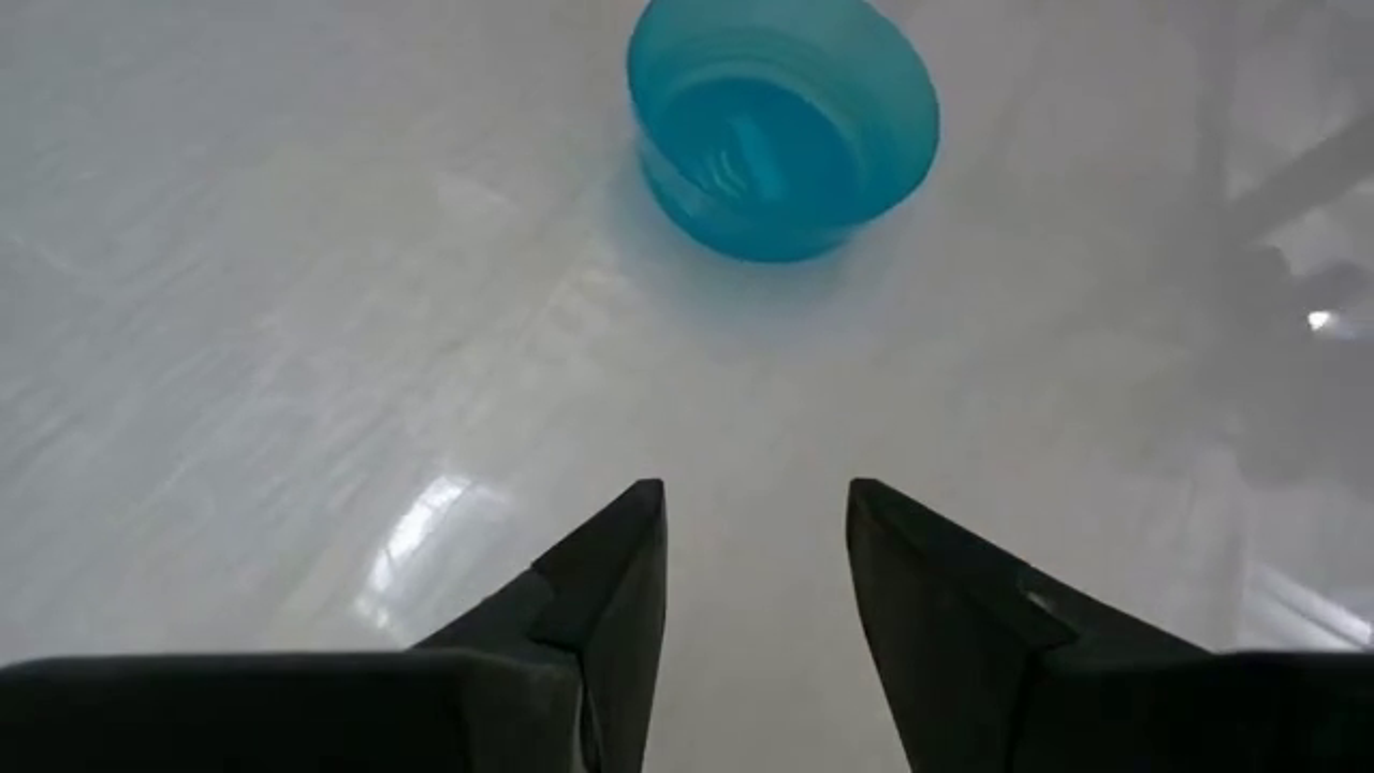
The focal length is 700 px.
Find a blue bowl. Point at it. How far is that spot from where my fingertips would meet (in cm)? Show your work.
Where the fingertips would meet: at (757, 514), depth: about 11.0 cm
Blue bowl: at (780, 84), depth: about 30.8 cm
Ahead = object depth - fingertip depth = 30.8 - 11.0 = 19.8 cm
Right of the fingertips: about 2.9 cm
Down from the fingertips: about -15.6 cm
Total distance = sqrt(ahead^2 + right^2 + down^2) = sqrt(19.8^2 + 2.9^2 + (-15.6)^2) = 25.4 cm
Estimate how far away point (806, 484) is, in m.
0.258
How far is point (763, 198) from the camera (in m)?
0.296
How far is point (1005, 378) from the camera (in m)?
0.298
